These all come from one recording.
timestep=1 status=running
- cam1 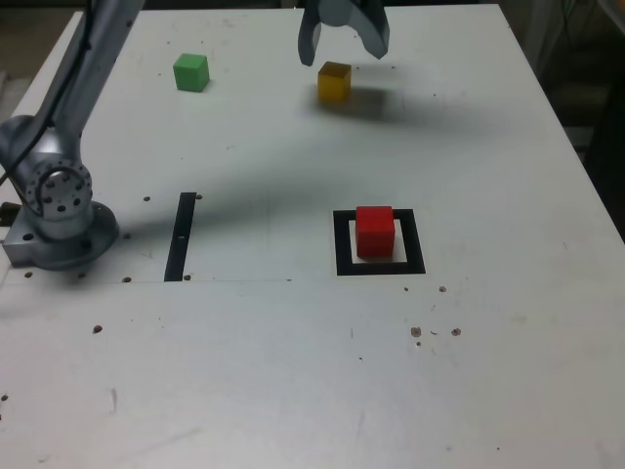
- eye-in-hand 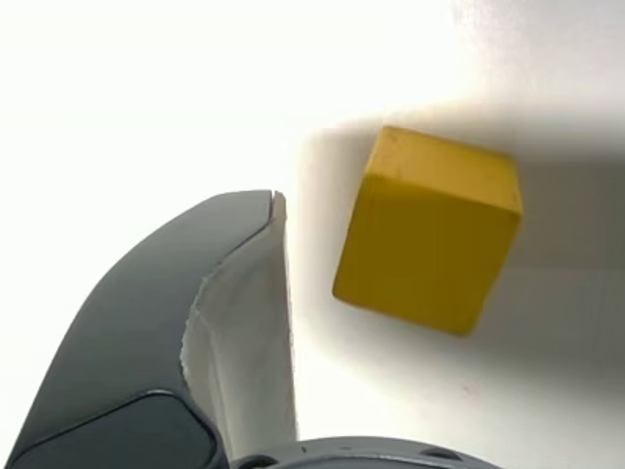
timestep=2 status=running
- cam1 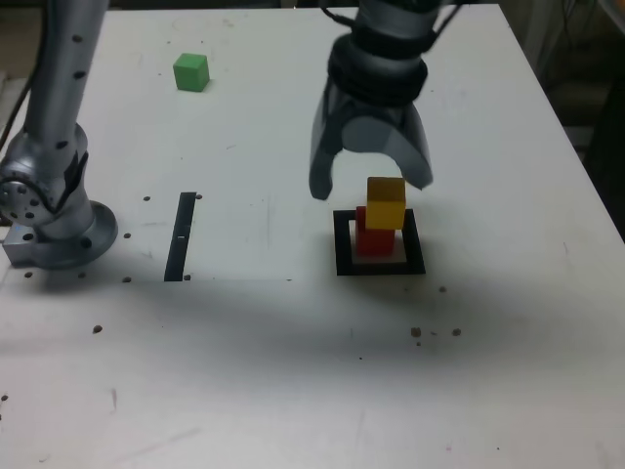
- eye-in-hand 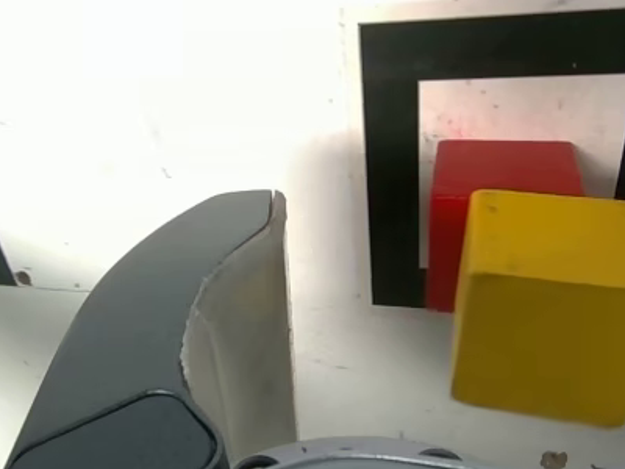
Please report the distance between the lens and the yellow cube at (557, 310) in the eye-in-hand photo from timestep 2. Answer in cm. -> 13.3 cm
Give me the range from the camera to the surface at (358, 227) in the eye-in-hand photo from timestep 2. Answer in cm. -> 22.5 cm
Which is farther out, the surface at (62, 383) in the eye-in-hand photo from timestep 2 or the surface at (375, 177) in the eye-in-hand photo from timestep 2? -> the surface at (375, 177) in the eye-in-hand photo from timestep 2
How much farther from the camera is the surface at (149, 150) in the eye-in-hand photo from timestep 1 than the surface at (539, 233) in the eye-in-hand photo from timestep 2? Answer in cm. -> 6.5 cm
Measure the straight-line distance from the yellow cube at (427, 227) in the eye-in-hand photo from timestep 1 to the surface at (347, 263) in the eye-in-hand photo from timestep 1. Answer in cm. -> 2.4 cm
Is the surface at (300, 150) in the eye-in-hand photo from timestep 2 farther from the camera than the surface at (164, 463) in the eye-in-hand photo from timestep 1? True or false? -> true
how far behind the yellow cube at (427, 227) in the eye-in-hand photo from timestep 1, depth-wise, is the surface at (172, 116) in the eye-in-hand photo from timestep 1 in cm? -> 4.4 cm
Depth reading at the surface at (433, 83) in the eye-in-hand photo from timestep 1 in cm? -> 18.0 cm
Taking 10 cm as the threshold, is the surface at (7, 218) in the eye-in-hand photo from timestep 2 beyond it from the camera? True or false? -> true
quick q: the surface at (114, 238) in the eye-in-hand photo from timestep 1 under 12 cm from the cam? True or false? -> false
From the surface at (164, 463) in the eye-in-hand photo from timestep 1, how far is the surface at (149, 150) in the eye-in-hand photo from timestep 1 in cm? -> 16.0 cm
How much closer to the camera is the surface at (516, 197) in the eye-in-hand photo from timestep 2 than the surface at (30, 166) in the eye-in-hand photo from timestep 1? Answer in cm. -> 6.4 cm
